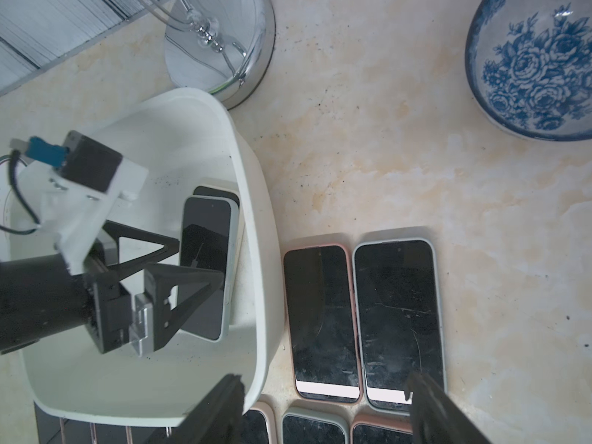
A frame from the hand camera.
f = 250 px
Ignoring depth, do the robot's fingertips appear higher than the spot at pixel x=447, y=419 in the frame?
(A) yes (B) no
A
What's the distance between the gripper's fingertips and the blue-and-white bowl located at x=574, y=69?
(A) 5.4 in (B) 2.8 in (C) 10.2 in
C
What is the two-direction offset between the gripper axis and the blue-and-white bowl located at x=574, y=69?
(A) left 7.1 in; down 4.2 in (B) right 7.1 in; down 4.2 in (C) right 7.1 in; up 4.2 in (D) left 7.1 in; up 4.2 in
C
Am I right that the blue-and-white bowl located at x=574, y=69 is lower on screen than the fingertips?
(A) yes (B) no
B
